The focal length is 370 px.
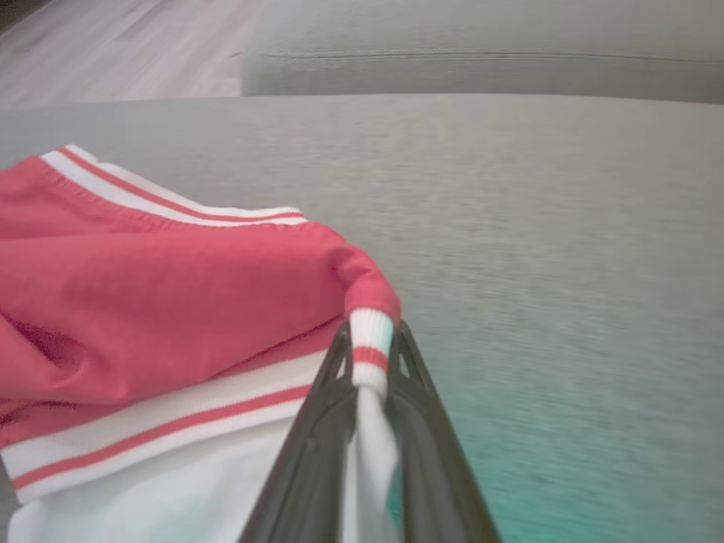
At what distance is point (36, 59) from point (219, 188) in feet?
6.299

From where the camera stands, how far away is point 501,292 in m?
0.144

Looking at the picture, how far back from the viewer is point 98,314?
4.71 inches

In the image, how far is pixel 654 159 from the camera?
18.7cm

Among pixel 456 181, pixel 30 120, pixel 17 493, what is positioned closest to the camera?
pixel 17 493

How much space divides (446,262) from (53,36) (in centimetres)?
222.0

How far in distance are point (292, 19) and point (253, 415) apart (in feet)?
1.490

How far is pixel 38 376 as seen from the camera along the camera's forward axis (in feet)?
0.371

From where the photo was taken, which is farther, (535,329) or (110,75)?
(110,75)

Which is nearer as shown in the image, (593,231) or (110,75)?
(593,231)

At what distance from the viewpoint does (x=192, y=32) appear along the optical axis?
4.601 ft

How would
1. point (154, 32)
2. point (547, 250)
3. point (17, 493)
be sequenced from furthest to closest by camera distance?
point (154, 32) > point (547, 250) > point (17, 493)

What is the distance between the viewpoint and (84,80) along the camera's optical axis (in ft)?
4.205

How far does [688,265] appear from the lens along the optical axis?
5.64 inches

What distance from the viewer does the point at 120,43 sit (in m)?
1.433

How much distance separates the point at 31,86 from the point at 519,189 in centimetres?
179.5

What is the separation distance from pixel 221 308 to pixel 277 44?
395 mm

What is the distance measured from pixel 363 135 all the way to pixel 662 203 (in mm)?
156

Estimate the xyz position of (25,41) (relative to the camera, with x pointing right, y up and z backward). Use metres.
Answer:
(-1.473, 1.011, -1.635)

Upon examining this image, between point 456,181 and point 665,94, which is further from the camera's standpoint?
point 665,94

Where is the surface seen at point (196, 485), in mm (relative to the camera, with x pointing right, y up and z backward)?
(-49, -63, -104)

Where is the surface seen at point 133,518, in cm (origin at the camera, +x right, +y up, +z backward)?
(-6.6, -7.1, -10.0)

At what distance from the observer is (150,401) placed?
123 millimetres
